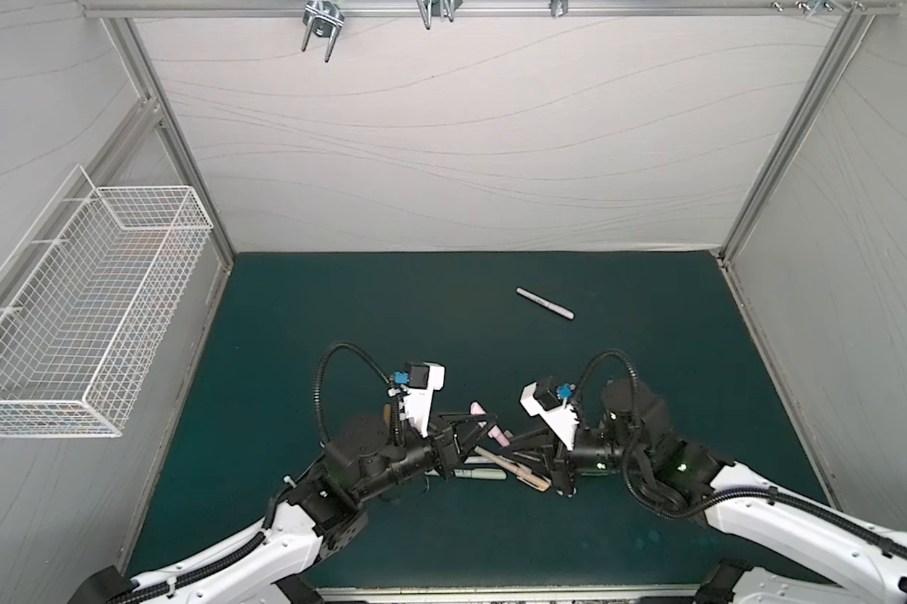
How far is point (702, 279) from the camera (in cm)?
122.0
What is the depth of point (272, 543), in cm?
53.8
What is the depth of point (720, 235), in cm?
125.0
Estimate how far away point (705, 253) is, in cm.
127.1
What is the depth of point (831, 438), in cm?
95.8
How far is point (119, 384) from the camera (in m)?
0.604
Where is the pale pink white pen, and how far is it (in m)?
(547, 302), 1.150 m
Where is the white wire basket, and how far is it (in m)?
(72, 317), 0.713 m
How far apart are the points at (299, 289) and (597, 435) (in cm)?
75.7
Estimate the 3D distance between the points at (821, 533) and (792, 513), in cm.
2.9
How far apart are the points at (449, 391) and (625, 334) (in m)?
0.551
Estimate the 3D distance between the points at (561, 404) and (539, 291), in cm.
53.5
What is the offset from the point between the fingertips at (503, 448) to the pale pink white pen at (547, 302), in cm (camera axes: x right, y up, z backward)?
12.7, 20.8, -40.0
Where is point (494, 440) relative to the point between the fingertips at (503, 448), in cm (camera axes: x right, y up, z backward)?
-1.4, 1.6, 1.5
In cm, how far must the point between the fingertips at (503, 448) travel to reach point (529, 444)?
5.5
